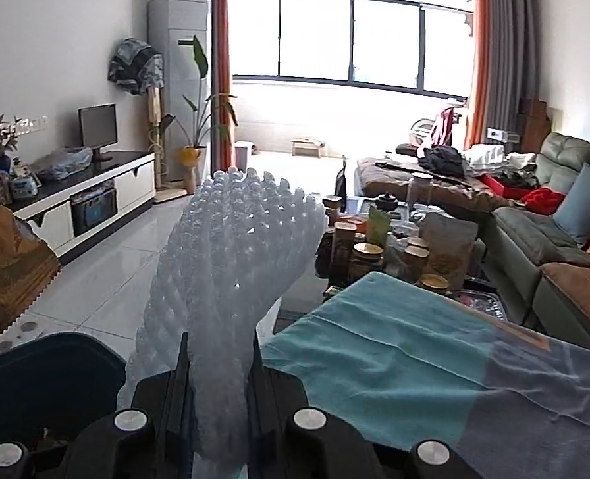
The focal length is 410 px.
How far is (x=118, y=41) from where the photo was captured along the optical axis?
104.73 inches

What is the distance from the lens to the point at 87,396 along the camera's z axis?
39.2cm

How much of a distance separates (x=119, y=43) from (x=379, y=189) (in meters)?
2.243

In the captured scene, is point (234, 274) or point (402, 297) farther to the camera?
point (402, 297)

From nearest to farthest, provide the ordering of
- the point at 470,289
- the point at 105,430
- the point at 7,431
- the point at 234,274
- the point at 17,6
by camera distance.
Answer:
the point at 105,430, the point at 234,274, the point at 7,431, the point at 470,289, the point at 17,6

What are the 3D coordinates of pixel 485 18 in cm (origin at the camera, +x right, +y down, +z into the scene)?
(187.0, -199.6, 304.6)

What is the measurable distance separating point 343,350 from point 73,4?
9.073 ft

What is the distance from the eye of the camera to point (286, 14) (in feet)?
15.225

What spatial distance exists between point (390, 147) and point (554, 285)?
3.837 m

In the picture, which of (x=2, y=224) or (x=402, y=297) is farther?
(x=402, y=297)

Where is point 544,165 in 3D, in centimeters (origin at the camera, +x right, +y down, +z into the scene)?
(187.2, -53.2, 253.2)

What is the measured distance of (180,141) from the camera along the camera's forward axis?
3309mm

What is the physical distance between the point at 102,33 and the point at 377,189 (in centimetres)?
221.4

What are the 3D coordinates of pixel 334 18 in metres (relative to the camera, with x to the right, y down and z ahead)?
(0.613, -2.798, 4.619)

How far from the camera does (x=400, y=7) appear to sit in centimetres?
443.0

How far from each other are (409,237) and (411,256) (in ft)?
0.436

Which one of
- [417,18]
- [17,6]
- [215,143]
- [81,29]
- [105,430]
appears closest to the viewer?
[105,430]

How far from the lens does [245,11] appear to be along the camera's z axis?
464.5 centimetres

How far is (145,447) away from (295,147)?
5.221 m

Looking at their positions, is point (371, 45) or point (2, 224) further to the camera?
point (371, 45)

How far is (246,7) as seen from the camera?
4.616 meters

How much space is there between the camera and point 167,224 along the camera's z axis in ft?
8.641

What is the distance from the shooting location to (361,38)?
4.688 meters
